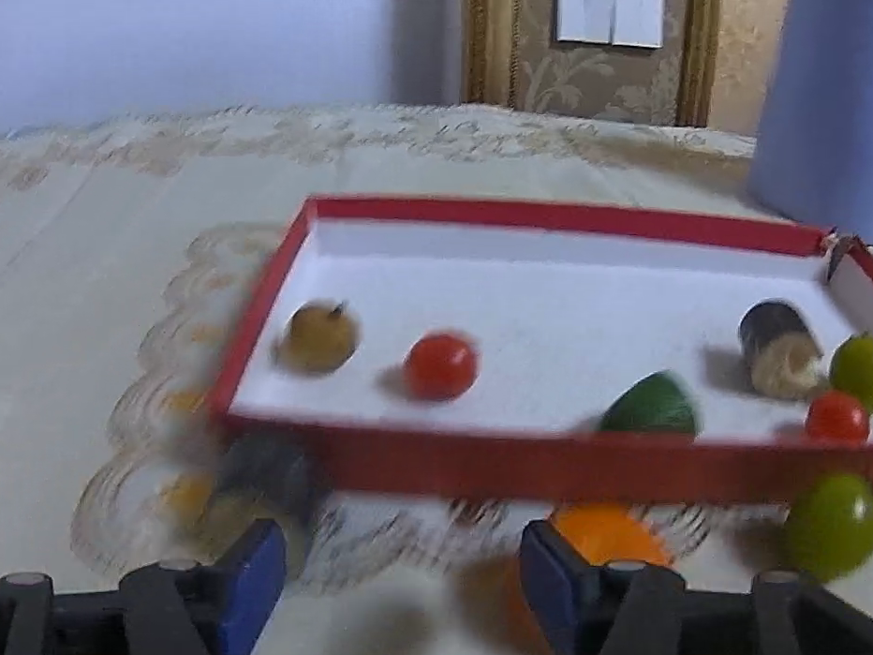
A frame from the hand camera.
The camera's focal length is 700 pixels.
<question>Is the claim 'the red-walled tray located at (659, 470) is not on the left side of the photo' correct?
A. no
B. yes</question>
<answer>B</answer>
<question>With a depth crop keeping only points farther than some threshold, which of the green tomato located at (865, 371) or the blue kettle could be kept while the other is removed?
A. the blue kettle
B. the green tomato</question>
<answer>A</answer>
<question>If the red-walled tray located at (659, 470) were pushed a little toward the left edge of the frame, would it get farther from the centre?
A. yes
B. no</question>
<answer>B</answer>
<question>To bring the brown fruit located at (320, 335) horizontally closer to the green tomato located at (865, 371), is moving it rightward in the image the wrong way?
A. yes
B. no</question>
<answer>B</answer>
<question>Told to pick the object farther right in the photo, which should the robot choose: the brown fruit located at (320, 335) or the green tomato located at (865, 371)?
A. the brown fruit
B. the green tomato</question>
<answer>B</answer>
